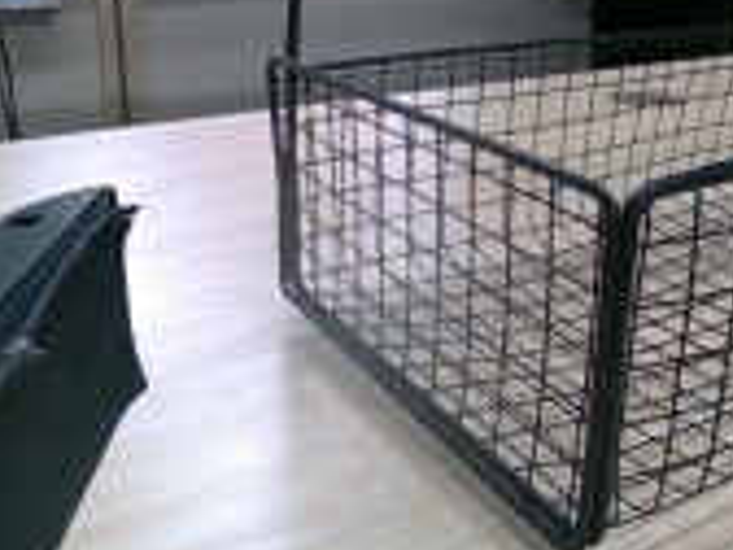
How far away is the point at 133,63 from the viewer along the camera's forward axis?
121.8cm

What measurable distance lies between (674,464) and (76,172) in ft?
1.27

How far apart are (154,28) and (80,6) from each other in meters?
0.10

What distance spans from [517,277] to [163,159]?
0.848ft

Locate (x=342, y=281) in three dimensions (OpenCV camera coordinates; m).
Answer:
(-0.010, 0.002, 0.391)

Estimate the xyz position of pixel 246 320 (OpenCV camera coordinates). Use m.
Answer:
(-0.048, 0.017, 0.381)

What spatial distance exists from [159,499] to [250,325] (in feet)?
0.36

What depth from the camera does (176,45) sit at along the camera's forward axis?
4.069ft

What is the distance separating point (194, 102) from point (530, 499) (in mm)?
1100

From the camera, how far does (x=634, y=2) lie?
1445 mm

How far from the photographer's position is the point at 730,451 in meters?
0.29

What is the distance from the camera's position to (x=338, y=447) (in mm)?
303

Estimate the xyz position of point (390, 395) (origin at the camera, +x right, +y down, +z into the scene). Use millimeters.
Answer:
(8, 40, 329)

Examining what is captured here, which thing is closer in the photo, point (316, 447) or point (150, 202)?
point (316, 447)

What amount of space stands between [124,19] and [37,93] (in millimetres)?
144

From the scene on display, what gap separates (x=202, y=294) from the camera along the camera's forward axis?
15.86 inches

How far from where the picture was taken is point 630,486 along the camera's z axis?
276 mm

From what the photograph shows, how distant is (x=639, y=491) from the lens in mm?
275

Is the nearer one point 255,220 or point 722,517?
point 722,517

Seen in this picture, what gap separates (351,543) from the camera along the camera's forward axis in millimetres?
262
